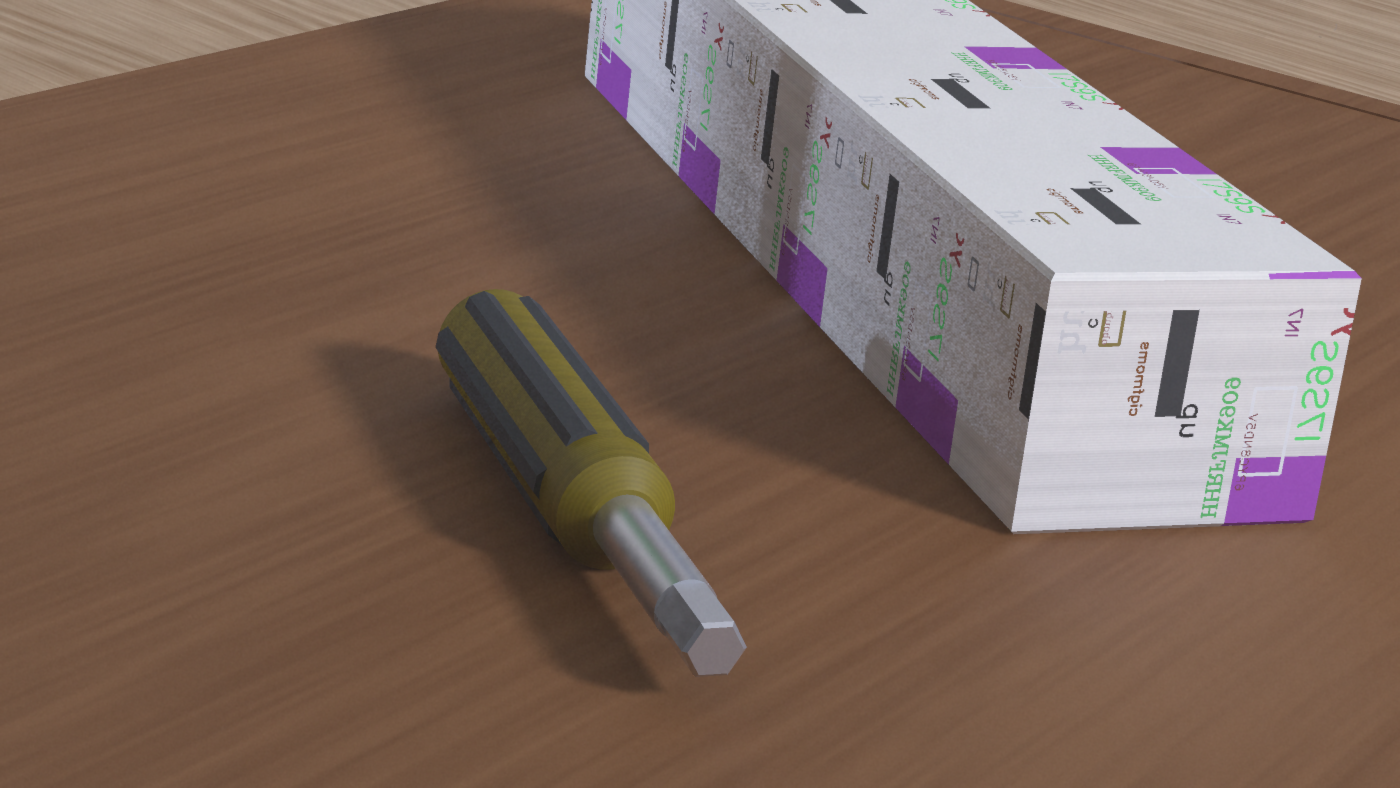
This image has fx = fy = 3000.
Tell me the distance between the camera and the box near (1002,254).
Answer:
Approximately 384 mm.
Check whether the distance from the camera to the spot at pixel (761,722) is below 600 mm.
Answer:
yes
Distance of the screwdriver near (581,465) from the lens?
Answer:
Somewhere near 355 mm.
